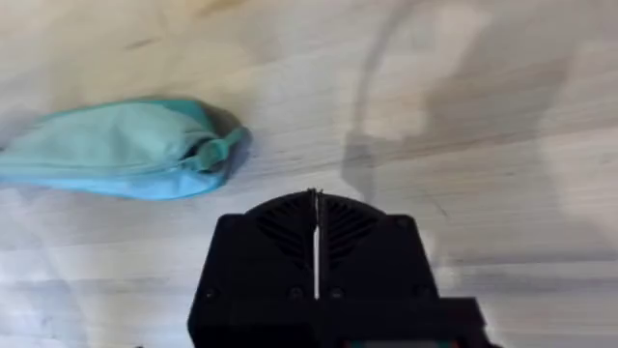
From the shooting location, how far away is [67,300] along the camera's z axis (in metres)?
0.46

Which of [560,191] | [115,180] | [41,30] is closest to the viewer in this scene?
[560,191]

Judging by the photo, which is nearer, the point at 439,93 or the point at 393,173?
the point at 439,93

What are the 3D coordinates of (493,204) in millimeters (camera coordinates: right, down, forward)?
(126, 25, 247)

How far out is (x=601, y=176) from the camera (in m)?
0.22

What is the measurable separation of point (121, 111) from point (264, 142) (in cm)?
11.4

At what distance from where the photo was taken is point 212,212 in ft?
1.09

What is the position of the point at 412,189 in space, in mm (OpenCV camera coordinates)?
(74, 16, 263)

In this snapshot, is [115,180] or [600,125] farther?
[115,180]

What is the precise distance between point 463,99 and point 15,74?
429mm

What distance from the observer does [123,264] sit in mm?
401

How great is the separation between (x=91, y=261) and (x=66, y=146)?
0.21 metres

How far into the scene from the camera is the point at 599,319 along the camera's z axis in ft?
0.81

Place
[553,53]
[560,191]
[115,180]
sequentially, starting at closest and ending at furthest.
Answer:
[553,53]
[560,191]
[115,180]

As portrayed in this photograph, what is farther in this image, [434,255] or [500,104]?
[434,255]

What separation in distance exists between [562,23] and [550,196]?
0.352 ft

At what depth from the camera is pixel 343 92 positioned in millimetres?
257

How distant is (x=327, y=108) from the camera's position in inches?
10.43

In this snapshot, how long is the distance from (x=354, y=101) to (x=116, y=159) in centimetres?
17.9

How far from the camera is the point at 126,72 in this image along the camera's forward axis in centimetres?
31.6

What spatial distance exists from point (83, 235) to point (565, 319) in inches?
18.72

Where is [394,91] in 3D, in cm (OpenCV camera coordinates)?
(5.6, -5.4, 24.5)

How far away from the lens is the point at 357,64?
247 mm
